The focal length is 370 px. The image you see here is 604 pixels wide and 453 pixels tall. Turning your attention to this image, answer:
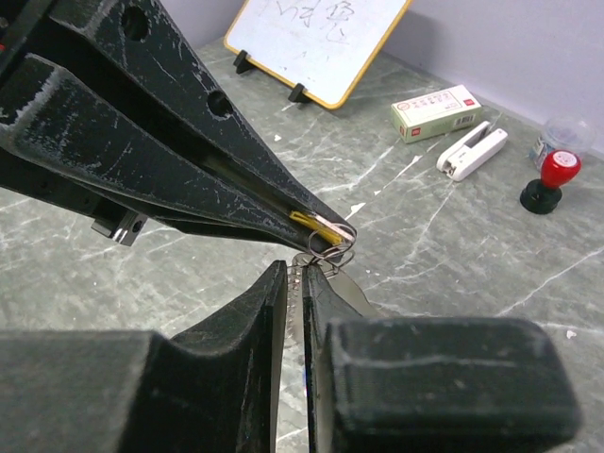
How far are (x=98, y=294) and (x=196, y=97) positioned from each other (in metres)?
0.406

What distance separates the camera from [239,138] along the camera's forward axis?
0.402ft

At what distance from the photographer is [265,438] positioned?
82 mm

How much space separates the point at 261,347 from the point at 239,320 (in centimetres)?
1.3

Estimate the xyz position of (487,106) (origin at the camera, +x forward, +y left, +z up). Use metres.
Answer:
(0.573, -0.277, 0.183)

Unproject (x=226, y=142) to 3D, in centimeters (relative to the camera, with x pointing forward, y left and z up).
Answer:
(12.0, 2.7, 2.6)

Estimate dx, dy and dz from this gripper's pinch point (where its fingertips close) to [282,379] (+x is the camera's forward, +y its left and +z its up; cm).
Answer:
(21.2, 2.3, -13.6)

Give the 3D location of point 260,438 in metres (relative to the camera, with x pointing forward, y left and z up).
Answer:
(0.079, 0.010, -0.046)

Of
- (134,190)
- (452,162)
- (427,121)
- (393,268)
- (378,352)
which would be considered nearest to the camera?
(378,352)

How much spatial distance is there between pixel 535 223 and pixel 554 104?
8.15 inches

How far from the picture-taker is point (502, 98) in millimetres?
578

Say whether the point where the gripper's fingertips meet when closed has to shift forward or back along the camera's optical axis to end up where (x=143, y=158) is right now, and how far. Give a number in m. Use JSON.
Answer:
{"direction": "back", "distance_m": 0.045}

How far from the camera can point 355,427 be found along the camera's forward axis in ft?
0.095

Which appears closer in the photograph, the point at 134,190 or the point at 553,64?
the point at 134,190

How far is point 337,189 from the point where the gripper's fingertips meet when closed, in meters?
0.354

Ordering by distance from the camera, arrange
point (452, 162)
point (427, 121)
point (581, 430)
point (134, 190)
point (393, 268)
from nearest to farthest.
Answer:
point (134, 190), point (581, 430), point (393, 268), point (452, 162), point (427, 121)

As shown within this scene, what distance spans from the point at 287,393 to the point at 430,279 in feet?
0.635

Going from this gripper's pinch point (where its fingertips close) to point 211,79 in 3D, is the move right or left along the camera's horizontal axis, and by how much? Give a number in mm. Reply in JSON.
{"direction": "left", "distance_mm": 26}

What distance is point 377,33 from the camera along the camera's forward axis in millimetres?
535

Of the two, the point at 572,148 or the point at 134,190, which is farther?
the point at 572,148

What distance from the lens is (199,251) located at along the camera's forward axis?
457 millimetres

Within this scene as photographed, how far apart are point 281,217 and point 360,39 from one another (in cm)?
50.1

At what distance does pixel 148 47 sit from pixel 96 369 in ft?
0.292

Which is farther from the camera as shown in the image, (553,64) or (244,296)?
(553,64)

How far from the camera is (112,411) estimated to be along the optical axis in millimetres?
30

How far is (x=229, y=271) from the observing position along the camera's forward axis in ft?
1.435

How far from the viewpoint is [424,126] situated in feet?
1.685
